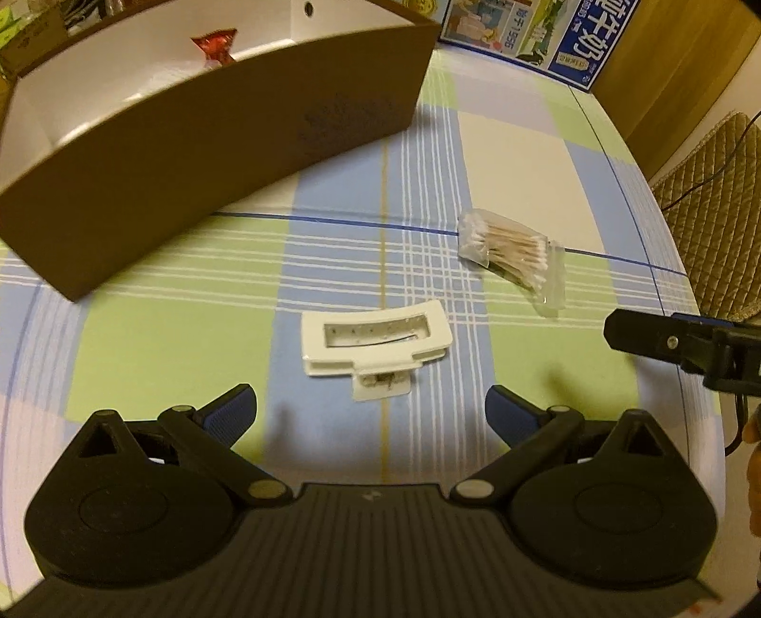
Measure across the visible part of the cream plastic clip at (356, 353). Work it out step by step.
Real size ≈ 8.4 cm
Opposite edges: (302, 358), (450, 345)
Size in the image = sqrt((450 - 302)^2 + (358 - 345)^2) = 149 px
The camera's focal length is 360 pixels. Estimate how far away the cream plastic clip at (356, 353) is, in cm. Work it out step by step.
Depth = focal length * real size / size in the image = 360 * 8.4 / 149 = 20.3 cm
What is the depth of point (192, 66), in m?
0.317
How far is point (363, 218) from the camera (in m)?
0.265
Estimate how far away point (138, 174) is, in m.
0.168
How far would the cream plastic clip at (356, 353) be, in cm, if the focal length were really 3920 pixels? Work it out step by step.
Depth = focal length * real size / size in the image = 3920 * 8.4 / 149 = 221.0 cm
